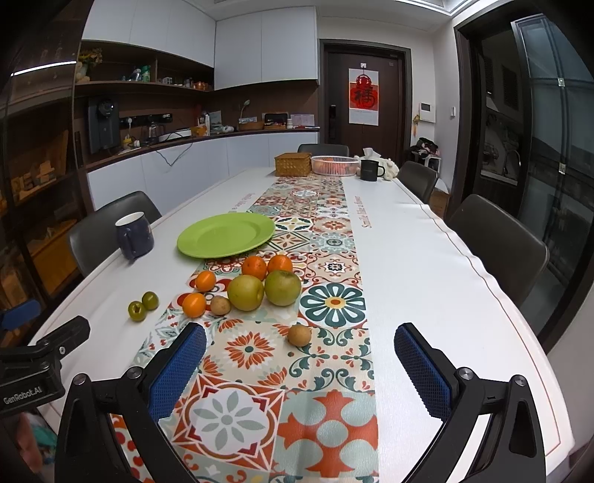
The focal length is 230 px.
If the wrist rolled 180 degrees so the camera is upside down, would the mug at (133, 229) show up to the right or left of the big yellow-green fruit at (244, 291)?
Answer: Right
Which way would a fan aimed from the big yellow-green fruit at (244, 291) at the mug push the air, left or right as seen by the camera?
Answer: Left
